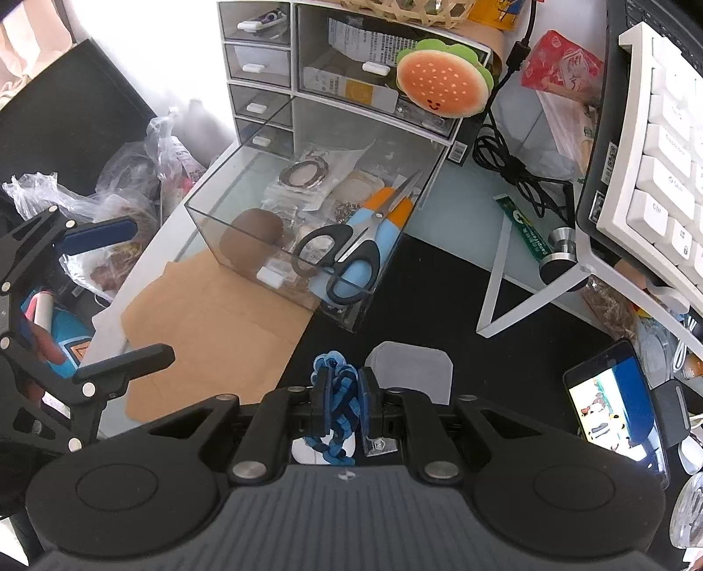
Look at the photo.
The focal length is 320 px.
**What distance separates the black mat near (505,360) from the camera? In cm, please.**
27 cm

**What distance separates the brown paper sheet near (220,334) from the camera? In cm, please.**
26 cm

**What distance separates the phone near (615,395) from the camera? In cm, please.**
21 cm

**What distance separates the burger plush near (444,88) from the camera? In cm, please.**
17 cm

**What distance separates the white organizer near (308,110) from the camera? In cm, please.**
26 cm

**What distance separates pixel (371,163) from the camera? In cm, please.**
30 cm

